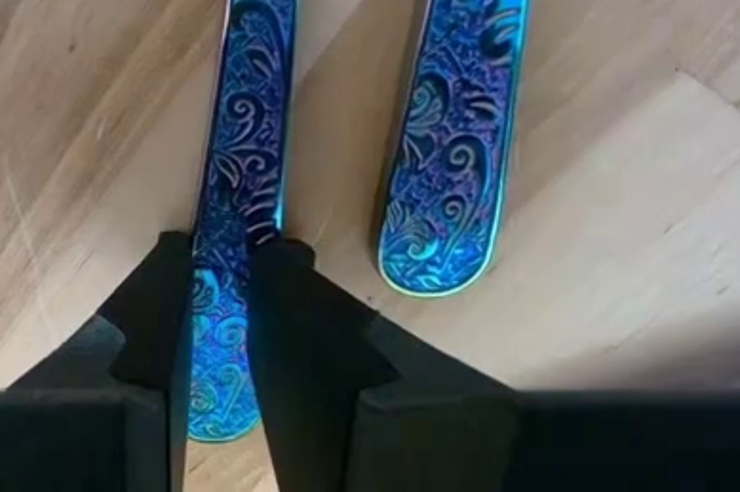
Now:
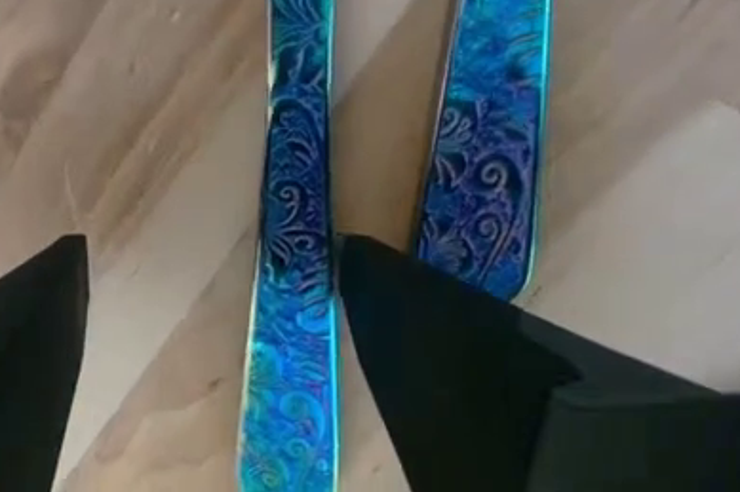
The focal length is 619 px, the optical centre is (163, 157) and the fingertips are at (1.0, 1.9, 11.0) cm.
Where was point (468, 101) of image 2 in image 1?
[440, 81]
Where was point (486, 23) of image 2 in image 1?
out of view
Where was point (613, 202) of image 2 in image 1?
[578, 178]
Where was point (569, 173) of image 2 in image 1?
[537, 149]
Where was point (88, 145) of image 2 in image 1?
[28, 132]
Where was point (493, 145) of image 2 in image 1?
[463, 126]
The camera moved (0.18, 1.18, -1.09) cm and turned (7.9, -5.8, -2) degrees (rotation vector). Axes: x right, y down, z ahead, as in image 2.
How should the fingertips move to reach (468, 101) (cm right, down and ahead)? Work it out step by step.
In image 1: (440, 81)
Lens distortion: small
With the camera's turn undone = (440, 81) rotated by (-7.9, 5.8, 2) degrees = (518, 176)
Disparity in y = 176 - 101 = 75 px
Pixels from centre = 176 - 157 = 19 px
Depth = (focal length · move down - pixels from centre · move ahead) / disparity = (619 · 1.18 - 19 · (-1.09)) / 75 = (730.42 - (-20.71)) / 75 = 751.13 / 75 = 10.0 cm
Right of the camera = (x - centre x) · depth / focal length = (468 - 163) · 10.0 / 619 = 4.9 cm
Down from the camera = (y - centre y) · depth / focal length = (101 - 157) · 10.0 / 619 = -0.9 cm
Offset = (right, down, depth) - fingertips = (4.9, -0.9, 10.0) - (1.0, 1.9, 11.0) = (3.9, -2.8, -1.0) cm
Would closing now pinch that exact spot? no
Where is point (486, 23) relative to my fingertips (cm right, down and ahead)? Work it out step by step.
In image 1: out of view, so can't triangulate
Depth by eye ≈ 9.7 cm
Right of the camera = (x - centre x) · depth / focal length = (486 - 163) · 9.7 / 619 = 5.1 cm
Down from the camera = (y - centre y) · depth / focal length = (23 - 157) · 9.7 / 619 = -2.1 cm
Offset = (right, down, depth) - fingertips = (5.1, -2.1, 9.7) - (1.0, 1.9, 11.0) = (4.1, -4.0, -1.3) cm
Would closing now pinch that exact spot? no
